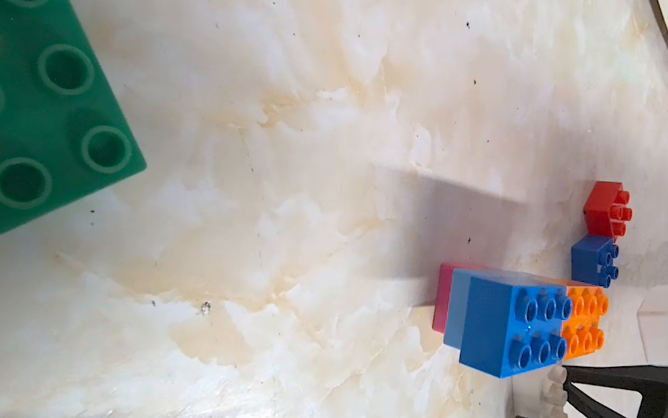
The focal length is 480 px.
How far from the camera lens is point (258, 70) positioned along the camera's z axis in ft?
0.52

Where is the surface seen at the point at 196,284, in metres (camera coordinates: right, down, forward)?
(-0.039, 0.021, 0.151)

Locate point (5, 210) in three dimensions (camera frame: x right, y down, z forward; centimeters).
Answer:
(-6.1, 0.1, 10.4)

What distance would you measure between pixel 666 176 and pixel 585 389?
25.3cm

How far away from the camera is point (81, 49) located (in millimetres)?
110

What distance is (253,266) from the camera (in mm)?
162

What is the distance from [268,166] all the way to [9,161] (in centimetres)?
7.3

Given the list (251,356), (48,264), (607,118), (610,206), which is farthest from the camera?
(607,118)

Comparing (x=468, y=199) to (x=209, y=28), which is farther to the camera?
(x=468, y=199)

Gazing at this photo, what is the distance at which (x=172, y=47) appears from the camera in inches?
5.56

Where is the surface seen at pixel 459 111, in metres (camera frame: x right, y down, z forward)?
(0.061, -0.044, 0.225)

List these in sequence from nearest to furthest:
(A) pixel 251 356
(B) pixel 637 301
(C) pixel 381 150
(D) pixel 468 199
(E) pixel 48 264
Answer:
(E) pixel 48 264, (A) pixel 251 356, (C) pixel 381 150, (D) pixel 468 199, (B) pixel 637 301

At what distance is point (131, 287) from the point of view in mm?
140

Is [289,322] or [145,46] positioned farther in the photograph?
[289,322]

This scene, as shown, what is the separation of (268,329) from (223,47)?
0.09 metres

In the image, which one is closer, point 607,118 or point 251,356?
point 251,356

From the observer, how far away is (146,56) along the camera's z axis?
137mm

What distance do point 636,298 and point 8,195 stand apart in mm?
500

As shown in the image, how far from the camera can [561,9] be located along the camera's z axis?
0.28 meters

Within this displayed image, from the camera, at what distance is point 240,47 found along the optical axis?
0.503 feet

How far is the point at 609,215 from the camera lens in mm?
320

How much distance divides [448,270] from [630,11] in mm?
291
